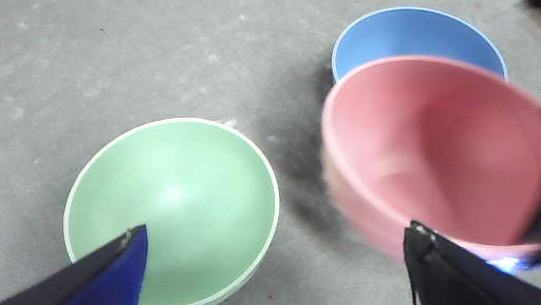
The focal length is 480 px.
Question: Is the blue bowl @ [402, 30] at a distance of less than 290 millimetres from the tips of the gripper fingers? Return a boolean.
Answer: False

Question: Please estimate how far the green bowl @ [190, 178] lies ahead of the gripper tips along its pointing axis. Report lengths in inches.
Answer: 10.1 inches.

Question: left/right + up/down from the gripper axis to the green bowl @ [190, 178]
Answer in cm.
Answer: Left by 7.4 centimetres / down by 10.1 centimetres.

